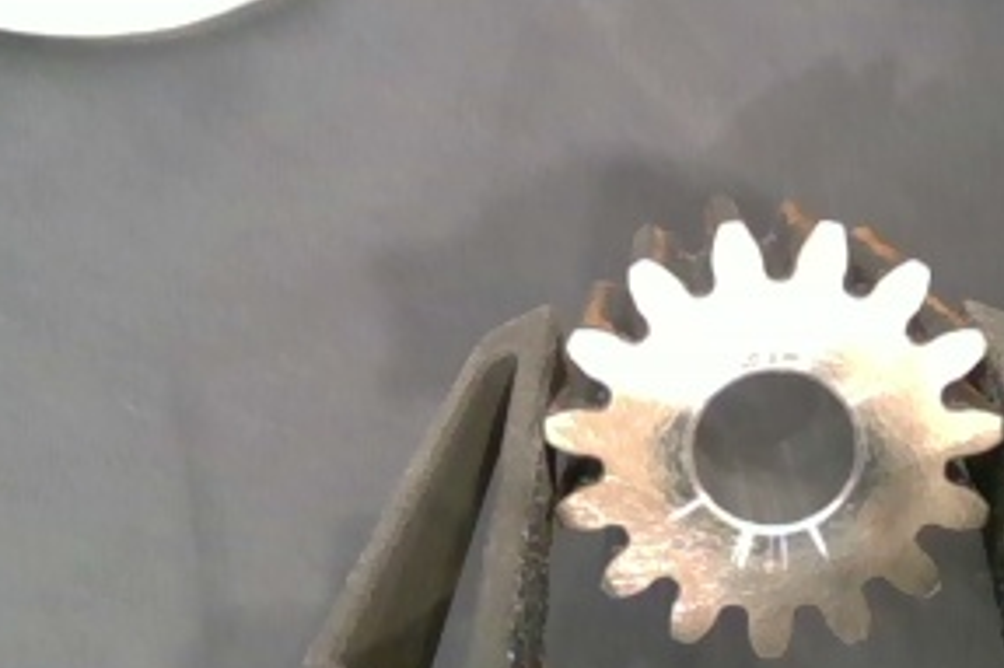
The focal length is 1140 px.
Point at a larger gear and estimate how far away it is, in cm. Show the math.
Position in the image: (816, 330)
Edges: (733, 220), (806, 601)
Size in pixels = √((806 − 733)² + (601 − 220)²) = 388 px
Actual size ≈ 3.6 cm
Depth = focal length × actual size ÷ size in pixels = 1140 × 3.6 ÷ 388 = 10.6 cm
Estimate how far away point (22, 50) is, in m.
0.17
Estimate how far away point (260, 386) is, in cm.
17.8
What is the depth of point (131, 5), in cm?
16.5
